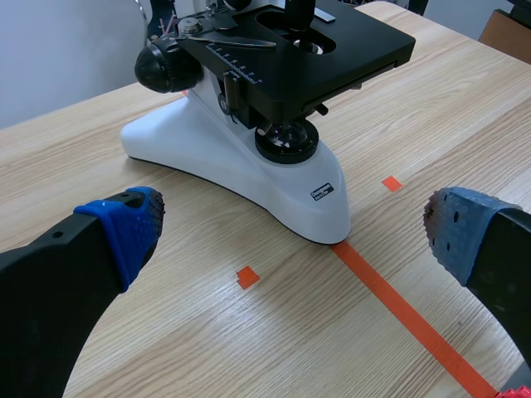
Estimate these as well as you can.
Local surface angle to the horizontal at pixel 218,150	29°
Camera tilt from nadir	39°
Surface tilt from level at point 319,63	3°
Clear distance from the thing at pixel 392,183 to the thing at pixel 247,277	7.8 inches
